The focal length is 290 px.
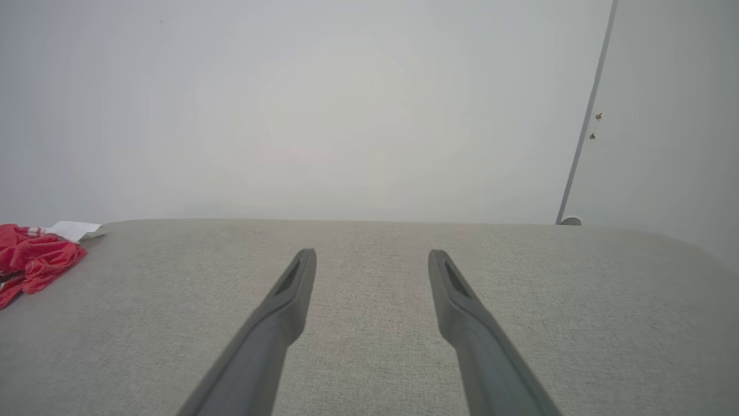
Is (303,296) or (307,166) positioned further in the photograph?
(307,166)

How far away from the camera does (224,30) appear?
19.88 inches

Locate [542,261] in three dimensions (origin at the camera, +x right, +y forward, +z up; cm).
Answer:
(20.8, 33.9, -6.5)

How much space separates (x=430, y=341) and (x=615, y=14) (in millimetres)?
591

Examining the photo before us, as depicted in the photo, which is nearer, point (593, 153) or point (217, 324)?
point (217, 324)

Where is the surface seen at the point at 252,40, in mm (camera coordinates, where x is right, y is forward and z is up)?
(-208, 507, 300)

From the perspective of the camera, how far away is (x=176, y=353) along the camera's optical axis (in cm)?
25.7

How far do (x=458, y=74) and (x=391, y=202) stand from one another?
27.4cm

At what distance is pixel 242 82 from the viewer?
54.4cm

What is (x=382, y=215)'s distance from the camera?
63.3cm

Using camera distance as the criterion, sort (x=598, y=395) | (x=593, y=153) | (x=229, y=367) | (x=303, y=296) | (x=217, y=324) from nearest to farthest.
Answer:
(x=229, y=367), (x=303, y=296), (x=598, y=395), (x=217, y=324), (x=593, y=153)

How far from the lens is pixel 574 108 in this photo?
48.5 cm

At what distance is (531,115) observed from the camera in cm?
50.0

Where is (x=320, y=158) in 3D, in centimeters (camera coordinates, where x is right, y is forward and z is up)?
(-10.0, 59.3, 10.2)

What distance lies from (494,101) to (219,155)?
564 millimetres

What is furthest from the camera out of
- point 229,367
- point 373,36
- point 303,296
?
point 373,36

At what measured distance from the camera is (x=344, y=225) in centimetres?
45.9

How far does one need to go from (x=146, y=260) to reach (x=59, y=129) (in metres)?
0.556

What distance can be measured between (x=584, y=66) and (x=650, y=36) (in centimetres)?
14.6

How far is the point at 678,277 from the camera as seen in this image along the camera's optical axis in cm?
30.3

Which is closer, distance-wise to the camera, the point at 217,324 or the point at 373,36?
the point at 217,324

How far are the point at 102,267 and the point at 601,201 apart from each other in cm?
92.0

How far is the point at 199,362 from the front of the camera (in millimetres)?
248
